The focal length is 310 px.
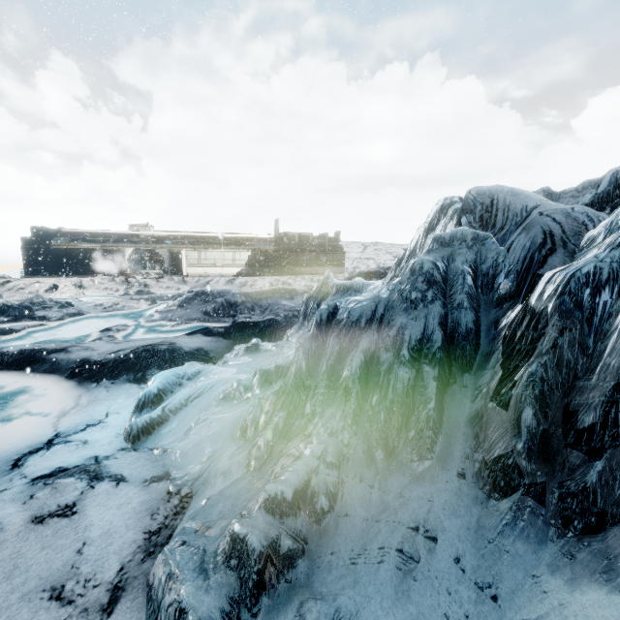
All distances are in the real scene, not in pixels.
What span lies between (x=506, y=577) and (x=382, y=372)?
1.99m

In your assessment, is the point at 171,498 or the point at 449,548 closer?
the point at 449,548

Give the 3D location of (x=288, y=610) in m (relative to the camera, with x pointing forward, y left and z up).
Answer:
(2.73, 0.19, -2.65)

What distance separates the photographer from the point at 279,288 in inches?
826

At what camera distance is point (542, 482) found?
2.57m

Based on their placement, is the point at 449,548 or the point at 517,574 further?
the point at 449,548

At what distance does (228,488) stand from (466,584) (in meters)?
3.25

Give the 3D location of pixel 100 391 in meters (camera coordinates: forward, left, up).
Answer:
(8.73, 5.90, -2.30)

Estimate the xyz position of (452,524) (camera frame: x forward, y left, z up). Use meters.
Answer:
(2.75, -1.27, -1.90)

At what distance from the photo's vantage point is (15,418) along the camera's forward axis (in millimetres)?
7703

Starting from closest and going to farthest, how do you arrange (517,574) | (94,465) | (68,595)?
1. (517,574)
2. (68,595)
3. (94,465)

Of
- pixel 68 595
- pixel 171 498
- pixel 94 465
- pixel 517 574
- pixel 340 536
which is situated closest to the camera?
pixel 517 574

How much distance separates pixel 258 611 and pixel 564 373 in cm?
344

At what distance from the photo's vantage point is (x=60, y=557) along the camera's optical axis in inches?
151

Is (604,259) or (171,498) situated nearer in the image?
(604,259)

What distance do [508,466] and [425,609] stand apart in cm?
132

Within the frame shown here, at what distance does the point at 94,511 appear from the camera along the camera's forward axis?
4457 mm

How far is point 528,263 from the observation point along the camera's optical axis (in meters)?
3.74

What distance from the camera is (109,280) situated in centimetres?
2777

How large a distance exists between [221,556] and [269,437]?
151 centimetres

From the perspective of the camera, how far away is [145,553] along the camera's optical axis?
12.9ft

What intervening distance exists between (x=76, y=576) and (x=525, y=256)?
6.64 m

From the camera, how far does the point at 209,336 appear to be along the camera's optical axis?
12773 mm
